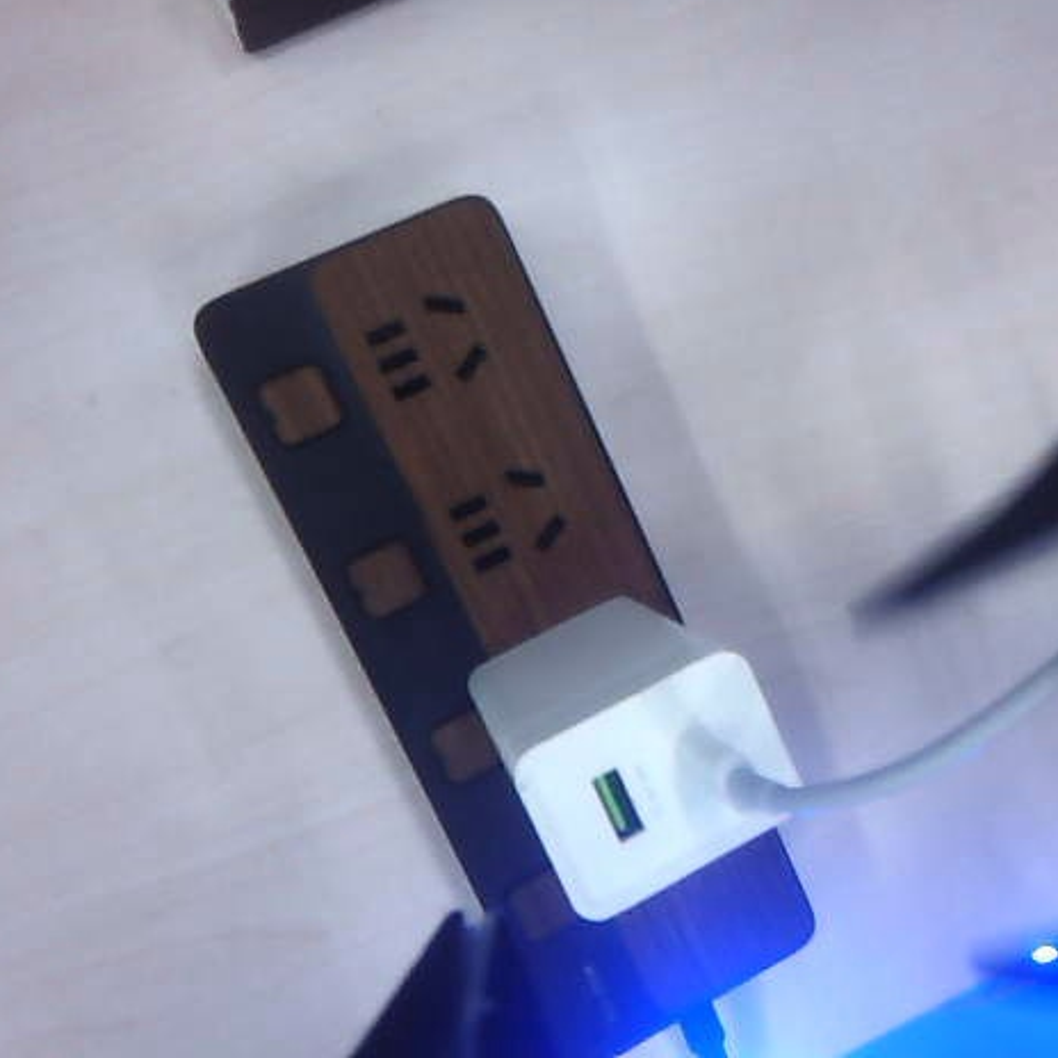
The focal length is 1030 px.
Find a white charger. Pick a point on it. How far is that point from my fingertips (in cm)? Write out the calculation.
Where the fingertips would meet: at (477, 928), depth ≈ 9.5 cm
White charger: at (621, 721), depth ≈ 17.1 cm
Ahead = object depth - fingertip depth = 17.1 - 9.5 = 7.6 cm
Right of the fingertips ≈ 1.6 cm
Down from the fingertips ≈ -0.4 cm
Distance = √(ahead² + right² + down²) = √(7.6² + 1.6² + (-0.4)²) = 7.8 cm
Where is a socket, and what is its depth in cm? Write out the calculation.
Location: (393, 375)
Edges: (380, 695), (653, 558)
Size in pixels = √((653 - 380)² + (695 - 558)²) = 305 px
Physical size ≈ 6.9 cm
Depth = focal length × physical size / size in pixels = 1030 × 6.9 / 305 = 23.3 cm
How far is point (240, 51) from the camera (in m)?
0.243
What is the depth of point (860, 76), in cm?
27.6
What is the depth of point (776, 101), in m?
0.272
